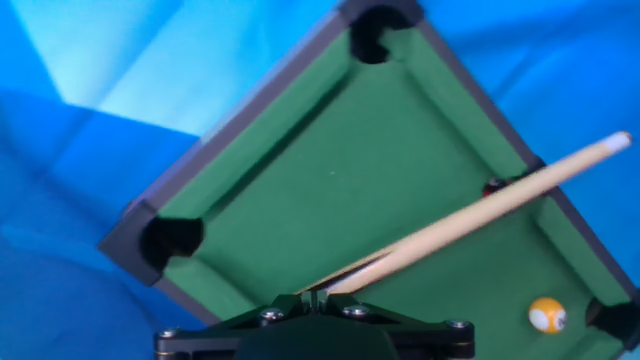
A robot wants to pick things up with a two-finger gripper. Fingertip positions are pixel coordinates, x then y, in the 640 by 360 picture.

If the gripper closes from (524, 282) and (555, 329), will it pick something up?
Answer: Yes

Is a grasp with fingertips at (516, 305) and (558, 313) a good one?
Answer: Yes

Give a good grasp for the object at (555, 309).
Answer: [[519, 331], [558, 284]]

